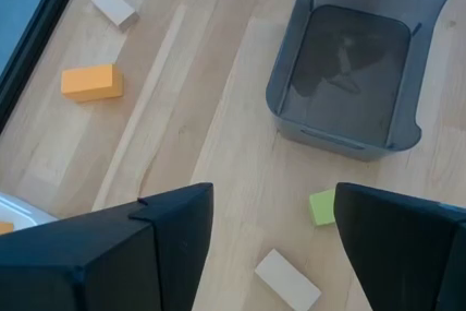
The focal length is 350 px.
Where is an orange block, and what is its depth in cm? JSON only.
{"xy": [93, 83], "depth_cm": 40.0}
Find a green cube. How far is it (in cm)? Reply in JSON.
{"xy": [320, 199], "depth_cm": 34.4}
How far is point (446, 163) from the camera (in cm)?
36.8
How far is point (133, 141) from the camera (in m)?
0.404
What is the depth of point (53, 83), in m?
0.434
